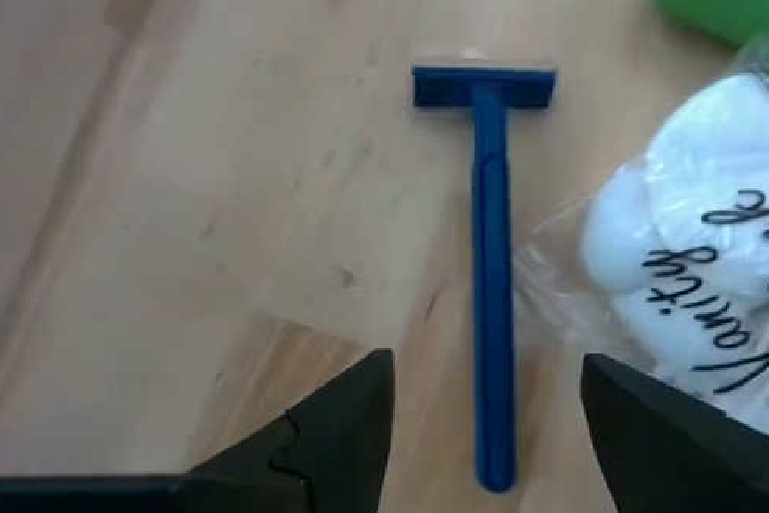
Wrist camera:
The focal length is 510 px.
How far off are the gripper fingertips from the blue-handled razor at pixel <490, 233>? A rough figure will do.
~4 centimetres.
